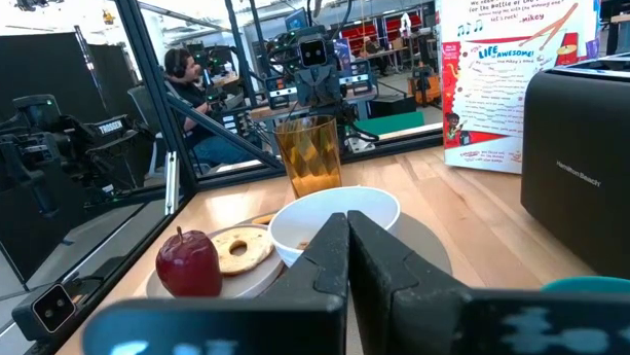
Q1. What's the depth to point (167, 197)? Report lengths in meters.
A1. 0.714

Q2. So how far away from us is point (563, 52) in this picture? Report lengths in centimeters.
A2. 44.5

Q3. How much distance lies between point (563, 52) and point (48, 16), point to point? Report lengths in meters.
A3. 3.866

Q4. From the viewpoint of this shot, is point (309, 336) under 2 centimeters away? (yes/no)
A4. no

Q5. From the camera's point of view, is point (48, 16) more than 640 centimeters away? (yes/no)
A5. no

